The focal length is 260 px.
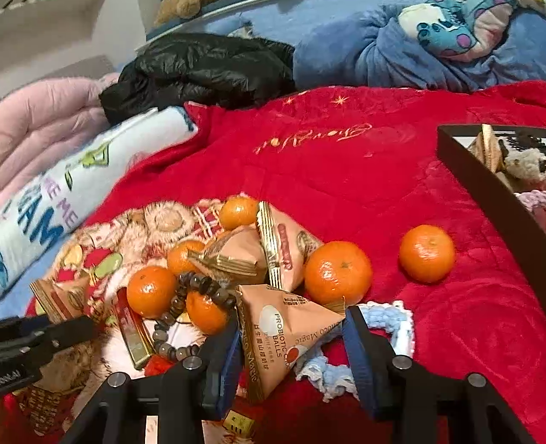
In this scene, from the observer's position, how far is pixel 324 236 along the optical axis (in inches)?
8.20

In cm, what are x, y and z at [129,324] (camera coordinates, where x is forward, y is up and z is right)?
(16.9, -7.5, -11.2)

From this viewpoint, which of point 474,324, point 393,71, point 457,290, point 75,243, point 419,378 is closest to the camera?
point 419,378

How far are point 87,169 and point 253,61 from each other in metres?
0.517

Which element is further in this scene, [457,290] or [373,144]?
[373,144]

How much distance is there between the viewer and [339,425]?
0.309ft

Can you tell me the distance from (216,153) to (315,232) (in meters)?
0.272

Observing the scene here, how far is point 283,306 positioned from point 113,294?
0.187 metres

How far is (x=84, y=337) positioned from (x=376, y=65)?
73.2 cm

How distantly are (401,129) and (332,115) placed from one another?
0.528 ft

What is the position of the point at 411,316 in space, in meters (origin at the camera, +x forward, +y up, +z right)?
(0.120, -0.049, 0.074)

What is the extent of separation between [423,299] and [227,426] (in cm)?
13.4

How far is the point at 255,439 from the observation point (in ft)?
0.322

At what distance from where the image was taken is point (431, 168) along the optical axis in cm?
24.7

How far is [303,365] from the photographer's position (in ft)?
0.385

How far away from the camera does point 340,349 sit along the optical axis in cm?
12.8

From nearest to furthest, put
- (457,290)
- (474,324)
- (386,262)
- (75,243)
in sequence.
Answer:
(474,324)
(457,290)
(386,262)
(75,243)

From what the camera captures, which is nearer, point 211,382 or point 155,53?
point 211,382

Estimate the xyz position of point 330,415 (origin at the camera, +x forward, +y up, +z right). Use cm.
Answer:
(10.0, -9.3, 2.6)

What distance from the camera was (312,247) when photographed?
6.39 inches

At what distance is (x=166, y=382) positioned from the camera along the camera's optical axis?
63mm

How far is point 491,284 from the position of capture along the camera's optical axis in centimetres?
12.4

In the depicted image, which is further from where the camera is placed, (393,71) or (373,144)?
(393,71)
